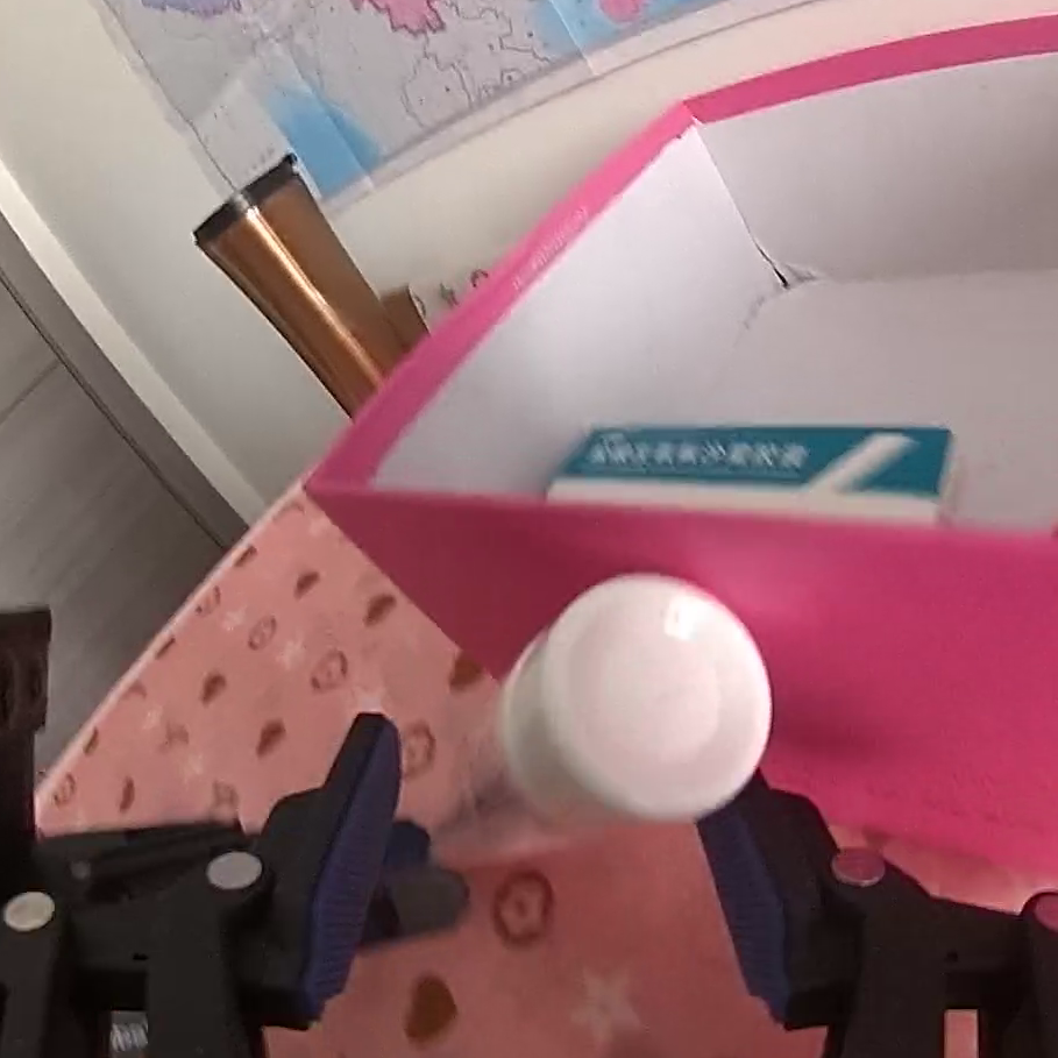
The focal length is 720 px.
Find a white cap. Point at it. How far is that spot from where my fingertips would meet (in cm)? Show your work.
Where the fingertips would meet: pixel (544, 749), depth ≈ 12.9 cm
White cap: pixel (634, 707), depth ≈ 7.9 cm
Forward = object depth - fingertip depth = 7.9 - 12.9 = -5.0 cm
Right of the fingertips ≈ 1.0 cm
Down from the fingertips ≈ -1.9 cm
Distance = √(forward² + right² + down²) = √((-5.0)² + 1.0² + (-1.9)²) = 5.4 cm
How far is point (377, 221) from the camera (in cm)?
53.0
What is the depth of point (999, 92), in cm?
17.9
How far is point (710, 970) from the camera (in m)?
0.14
